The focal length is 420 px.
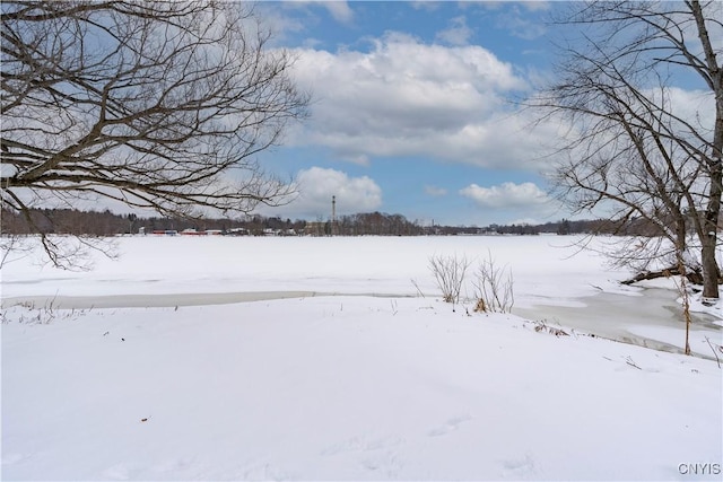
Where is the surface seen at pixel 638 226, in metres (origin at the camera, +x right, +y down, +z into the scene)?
(8.24, -0.44, 12.58)

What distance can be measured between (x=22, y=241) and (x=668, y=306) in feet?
50.5

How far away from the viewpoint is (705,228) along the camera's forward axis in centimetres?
1101

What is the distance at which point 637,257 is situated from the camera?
11680 millimetres

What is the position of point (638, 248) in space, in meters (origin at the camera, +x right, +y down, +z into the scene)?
(7.73, 0.22, 11.80)

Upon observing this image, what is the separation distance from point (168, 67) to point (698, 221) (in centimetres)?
1157

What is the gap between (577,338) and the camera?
233 inches

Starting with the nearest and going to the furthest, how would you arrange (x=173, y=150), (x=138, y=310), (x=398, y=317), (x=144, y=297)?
(x=173, y=150) → (x=398, y=317) → (x=138, y=310) → (x=144, y=297)

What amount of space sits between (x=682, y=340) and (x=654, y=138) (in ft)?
13.1

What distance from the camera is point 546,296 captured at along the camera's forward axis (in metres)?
12.8

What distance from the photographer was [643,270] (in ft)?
43.5

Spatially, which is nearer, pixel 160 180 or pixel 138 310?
pixel 160 180

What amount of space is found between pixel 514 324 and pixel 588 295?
26.6 feet

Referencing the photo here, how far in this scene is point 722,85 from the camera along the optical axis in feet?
27.2

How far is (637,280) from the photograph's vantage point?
1514 cm

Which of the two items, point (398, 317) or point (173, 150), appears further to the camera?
point (398, 317)

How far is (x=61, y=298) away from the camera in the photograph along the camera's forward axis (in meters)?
12.4

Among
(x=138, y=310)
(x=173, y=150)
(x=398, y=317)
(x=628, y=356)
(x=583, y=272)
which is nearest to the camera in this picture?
(x=628, y=356)

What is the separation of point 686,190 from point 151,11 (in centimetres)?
965

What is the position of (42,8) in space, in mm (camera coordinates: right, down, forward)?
(-3147, -2294, 4172)

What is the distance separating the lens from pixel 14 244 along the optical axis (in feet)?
27.9

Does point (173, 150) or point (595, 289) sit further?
point (595, 289)

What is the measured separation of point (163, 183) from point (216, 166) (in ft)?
2.49
